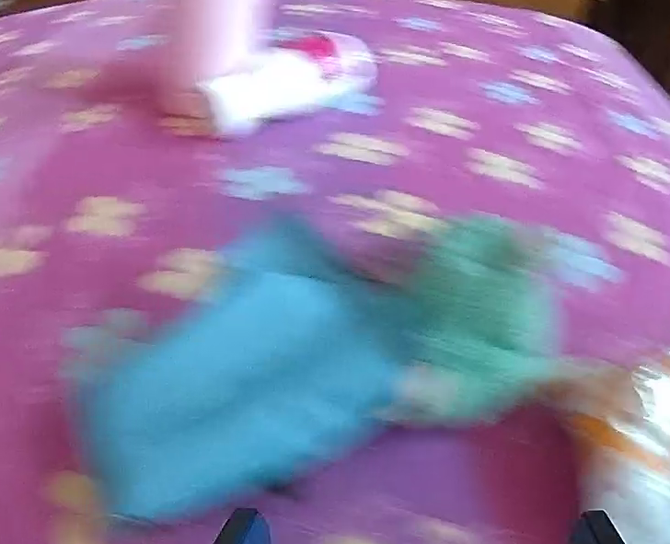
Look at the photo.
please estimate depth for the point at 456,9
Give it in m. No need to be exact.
0.64 meters

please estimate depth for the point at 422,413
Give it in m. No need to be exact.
0.19 meters

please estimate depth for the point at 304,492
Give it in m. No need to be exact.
0.18 meters

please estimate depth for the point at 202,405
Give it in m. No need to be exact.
0.17 meters

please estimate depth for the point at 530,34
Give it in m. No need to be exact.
0.60 meters

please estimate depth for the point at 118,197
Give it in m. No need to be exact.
0.31 meters

